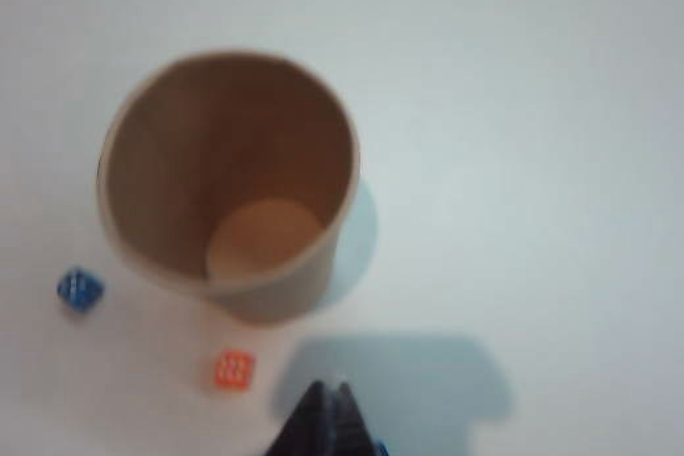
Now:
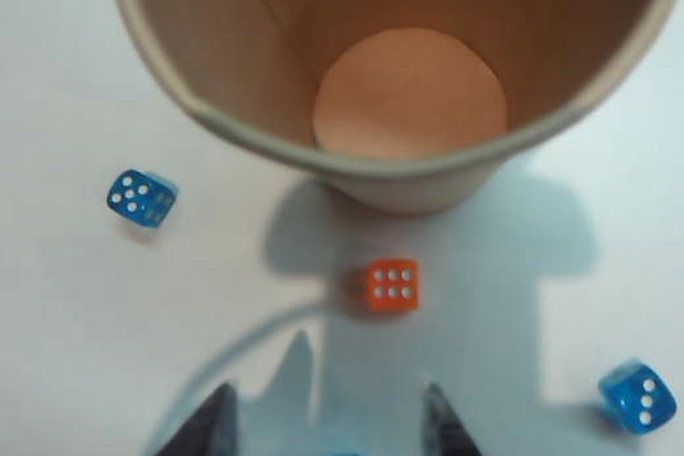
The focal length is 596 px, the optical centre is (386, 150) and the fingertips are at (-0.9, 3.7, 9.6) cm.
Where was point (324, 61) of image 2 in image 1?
[218, 220]
